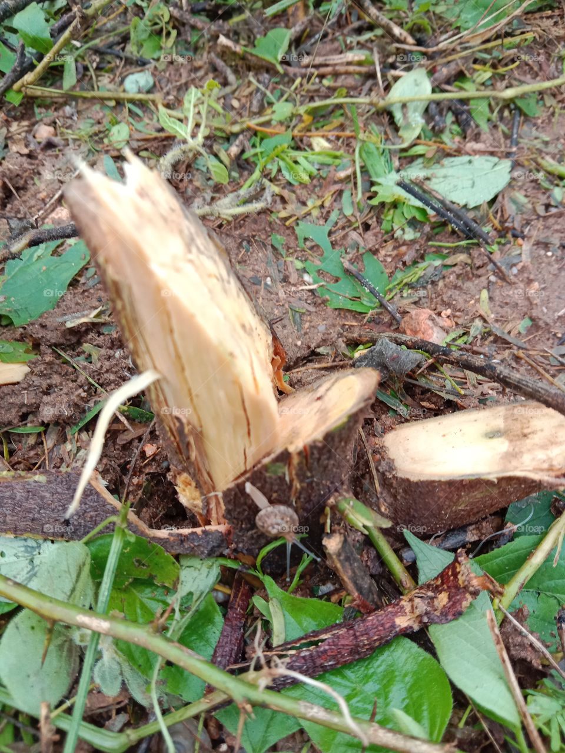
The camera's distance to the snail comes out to 21 centimetres.
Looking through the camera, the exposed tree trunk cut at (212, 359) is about 19 centimetres away.
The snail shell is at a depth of 21 centimetres.
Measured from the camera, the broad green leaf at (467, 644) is 21 centimetres away.
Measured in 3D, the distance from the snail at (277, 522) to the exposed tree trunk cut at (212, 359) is 6 centimetres.
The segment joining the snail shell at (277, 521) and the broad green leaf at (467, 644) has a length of 7 centimetres.
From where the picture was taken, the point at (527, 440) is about 23 centimetres away.
